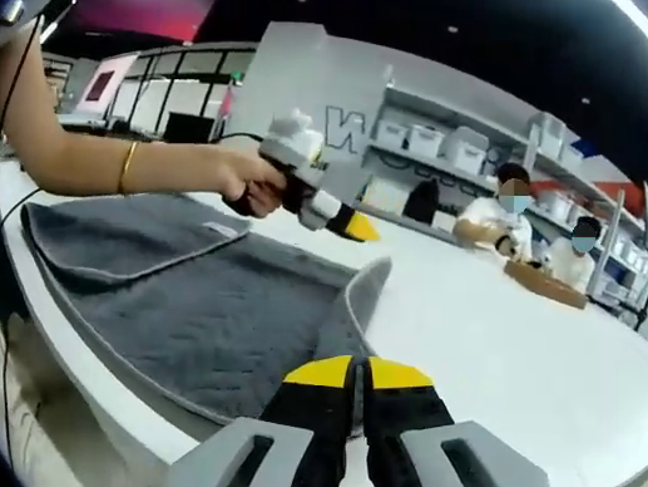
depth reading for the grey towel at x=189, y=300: 20.1cm
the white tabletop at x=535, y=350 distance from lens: 27.8cm
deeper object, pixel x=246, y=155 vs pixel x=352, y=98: pixel x=352, y=98
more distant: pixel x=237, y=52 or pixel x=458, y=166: pixel x=237, y=52
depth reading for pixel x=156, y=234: 29.1cm
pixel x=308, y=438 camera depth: 5.5cm
